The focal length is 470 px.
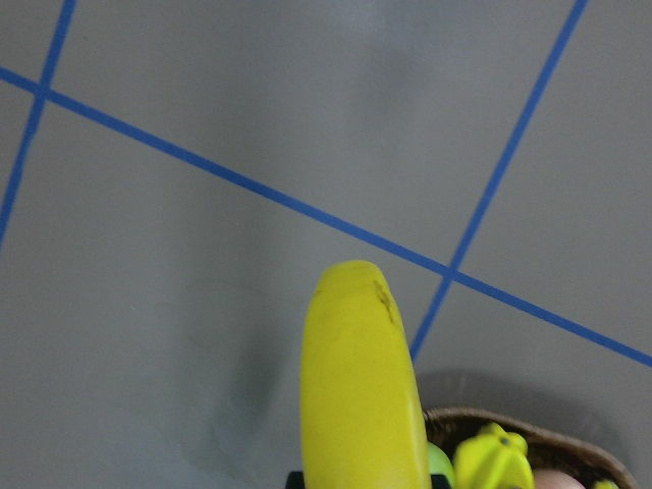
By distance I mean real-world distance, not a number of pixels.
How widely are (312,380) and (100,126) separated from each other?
35.1 cm

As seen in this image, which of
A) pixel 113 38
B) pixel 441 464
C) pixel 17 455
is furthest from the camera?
pixel 17 455

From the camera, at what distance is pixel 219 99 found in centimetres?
41.8

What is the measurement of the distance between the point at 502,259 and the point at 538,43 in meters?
0.198

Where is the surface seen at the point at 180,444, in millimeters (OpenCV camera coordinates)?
(-149, 207, 480)

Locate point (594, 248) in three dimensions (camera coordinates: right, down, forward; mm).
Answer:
(260, 5, 455)

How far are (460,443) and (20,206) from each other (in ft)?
1.571

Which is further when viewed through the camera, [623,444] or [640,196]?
[623,444]

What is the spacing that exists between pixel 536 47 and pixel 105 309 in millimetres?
466

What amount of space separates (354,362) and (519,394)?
1.259 ft

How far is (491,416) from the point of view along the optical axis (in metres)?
0.436

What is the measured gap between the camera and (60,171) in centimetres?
42.5

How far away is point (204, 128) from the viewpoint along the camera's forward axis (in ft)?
1.386

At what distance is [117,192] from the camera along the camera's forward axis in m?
0.430

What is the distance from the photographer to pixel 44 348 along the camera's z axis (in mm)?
457

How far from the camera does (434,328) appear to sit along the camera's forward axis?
465 mm

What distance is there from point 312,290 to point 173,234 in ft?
0.462

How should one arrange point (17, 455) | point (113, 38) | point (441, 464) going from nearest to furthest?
point (113, 38)
point (441, 464)
point (17, 455)

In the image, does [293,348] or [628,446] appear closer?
[293,348]

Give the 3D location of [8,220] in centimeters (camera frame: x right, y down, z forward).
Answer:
(-29.3, -2.0, 43.2)

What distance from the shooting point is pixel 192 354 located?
46.2cm

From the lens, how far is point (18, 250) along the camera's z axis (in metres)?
0.437

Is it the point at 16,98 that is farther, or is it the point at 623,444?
the point at 623,444
